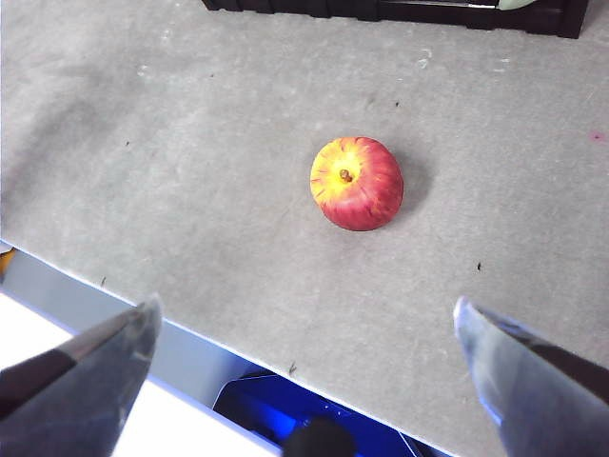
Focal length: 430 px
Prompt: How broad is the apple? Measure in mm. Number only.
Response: 70

